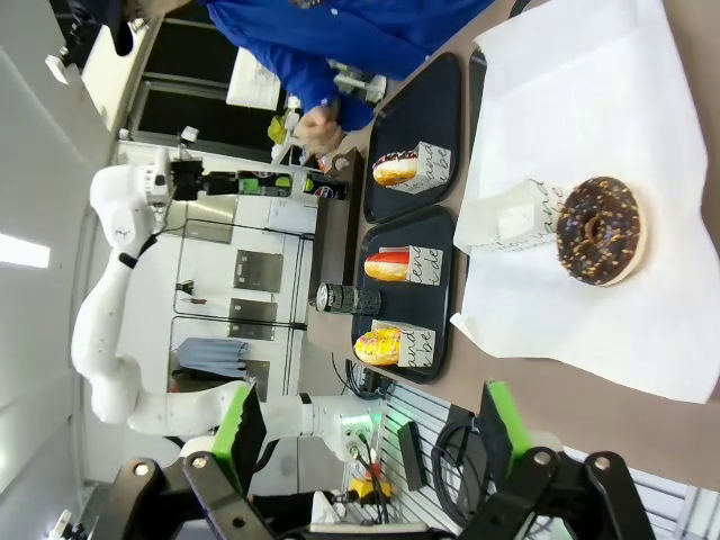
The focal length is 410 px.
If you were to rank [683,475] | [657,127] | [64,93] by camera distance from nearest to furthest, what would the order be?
[683,475], [657,127], [64,93]

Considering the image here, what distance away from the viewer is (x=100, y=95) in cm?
329.3

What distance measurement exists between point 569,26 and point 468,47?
0.24 metres

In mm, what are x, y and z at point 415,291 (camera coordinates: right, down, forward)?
(87, 22, 643)

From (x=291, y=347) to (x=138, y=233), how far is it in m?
3.67

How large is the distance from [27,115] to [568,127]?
323.3cm

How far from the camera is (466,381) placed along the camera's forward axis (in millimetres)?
493

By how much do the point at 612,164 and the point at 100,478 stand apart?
5055mm

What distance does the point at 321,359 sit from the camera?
3.70m

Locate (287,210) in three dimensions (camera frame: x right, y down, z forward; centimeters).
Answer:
(-77.8, -71.1, 423.4)

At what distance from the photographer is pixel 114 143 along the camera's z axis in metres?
3.70

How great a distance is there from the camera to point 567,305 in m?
0.34

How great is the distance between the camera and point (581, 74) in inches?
13.55

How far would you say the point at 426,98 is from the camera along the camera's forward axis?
67.0 cm

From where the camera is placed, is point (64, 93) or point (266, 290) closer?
point (64, 93)

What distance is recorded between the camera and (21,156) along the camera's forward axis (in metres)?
2.10

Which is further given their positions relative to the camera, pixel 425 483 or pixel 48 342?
pixel 48 342

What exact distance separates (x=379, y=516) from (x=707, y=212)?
929mm

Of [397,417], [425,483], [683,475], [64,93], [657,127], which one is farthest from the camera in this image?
[64,93]

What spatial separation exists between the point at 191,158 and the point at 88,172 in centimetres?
351.3

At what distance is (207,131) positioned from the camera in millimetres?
4106

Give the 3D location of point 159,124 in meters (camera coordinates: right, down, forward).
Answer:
(-2.240, -1.708, 3.926)
